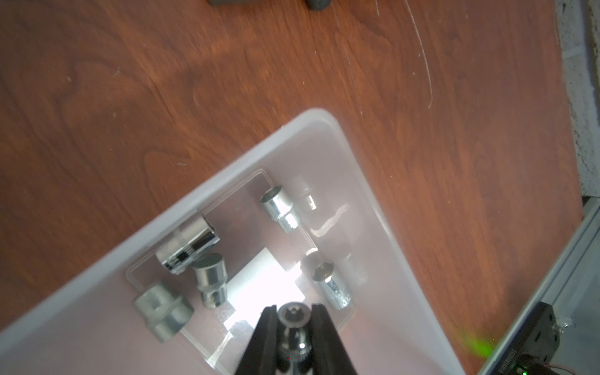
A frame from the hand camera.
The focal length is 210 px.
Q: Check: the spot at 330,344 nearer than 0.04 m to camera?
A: no
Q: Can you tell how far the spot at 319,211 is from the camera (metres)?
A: 0.144 m
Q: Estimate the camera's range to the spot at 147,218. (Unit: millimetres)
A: 109 mm
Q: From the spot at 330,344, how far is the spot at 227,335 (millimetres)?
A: 86 mm
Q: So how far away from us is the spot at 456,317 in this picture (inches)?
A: 8.4 in
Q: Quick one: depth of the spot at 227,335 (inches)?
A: 5.0 in
